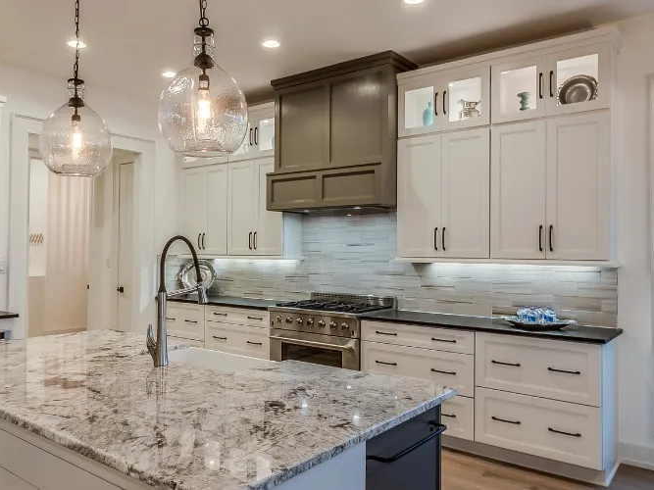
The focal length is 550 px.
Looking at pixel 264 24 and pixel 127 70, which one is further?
pixel 127 70

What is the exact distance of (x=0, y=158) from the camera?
3945mm

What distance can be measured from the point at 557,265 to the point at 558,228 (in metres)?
0.22

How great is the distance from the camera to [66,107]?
2.34m

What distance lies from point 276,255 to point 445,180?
5.34ft

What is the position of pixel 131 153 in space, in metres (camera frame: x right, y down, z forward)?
(-1.91, -0.89, 5.23)

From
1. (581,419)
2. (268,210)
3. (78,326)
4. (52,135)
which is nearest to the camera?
(52,135)

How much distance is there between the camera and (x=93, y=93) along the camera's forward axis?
4.70m

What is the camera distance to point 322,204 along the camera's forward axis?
4274mm

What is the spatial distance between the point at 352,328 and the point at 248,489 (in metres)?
2.97

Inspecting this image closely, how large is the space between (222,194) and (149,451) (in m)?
4.13

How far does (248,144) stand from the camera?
4.98 m

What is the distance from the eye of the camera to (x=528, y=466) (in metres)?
3.42

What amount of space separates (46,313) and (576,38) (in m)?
6.32

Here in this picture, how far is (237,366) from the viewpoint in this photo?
7.41 feet

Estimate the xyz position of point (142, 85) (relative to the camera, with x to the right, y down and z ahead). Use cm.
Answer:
(-162, -139, 471)

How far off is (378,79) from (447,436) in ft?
8.17

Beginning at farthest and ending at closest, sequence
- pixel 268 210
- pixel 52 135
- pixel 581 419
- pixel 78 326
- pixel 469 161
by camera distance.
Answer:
pixel 78 326 → pixel 268 210 → pixel 469 161 → pixel 581 419 → pixel 52 135

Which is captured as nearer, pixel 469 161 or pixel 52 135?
pixel 52 135

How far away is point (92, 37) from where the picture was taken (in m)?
3.61

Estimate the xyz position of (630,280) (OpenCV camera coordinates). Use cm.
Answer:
(180, 21, 353)

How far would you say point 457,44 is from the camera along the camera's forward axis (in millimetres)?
3871

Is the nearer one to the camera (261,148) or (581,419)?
(581,419)
